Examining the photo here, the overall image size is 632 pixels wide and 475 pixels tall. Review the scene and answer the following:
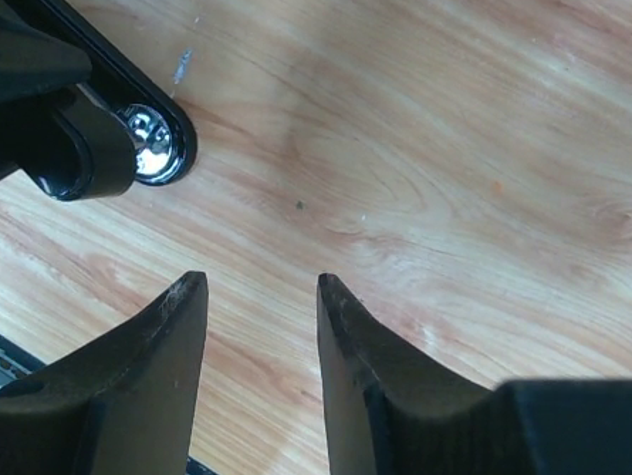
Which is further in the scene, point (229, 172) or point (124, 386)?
point (229, 172)

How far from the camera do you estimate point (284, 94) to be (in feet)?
0.680

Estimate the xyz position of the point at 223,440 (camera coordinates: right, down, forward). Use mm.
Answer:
(-46, 100, 274)

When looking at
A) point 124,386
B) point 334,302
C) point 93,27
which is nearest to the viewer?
point 124,386

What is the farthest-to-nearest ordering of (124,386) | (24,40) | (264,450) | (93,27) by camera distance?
(264,450) > (93,27) > (24,40) > (124,386)

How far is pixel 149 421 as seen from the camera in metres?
0.086

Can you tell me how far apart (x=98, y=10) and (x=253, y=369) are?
0.167 m

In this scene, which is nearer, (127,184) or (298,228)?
(127,184)

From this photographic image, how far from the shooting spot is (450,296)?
21.8cm

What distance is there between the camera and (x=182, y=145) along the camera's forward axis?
21.7 centimetres

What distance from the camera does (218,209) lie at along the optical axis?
0.757 ft

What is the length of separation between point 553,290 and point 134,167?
0.157 meters

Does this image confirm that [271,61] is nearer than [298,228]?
Yes

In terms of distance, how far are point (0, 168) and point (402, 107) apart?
0.452ft

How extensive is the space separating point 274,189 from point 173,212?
4.8 cm

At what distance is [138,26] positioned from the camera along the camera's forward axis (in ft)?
0.696

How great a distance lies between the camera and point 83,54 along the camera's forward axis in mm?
176

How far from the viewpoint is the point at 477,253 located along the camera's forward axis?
0.688ft

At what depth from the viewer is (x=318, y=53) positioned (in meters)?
0.199

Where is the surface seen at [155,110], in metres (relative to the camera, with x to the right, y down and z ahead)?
(-0.063, -0.050, 0.213)

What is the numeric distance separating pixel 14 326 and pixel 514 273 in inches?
9.75

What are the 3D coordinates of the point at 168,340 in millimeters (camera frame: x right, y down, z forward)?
(-26, 18, 98)
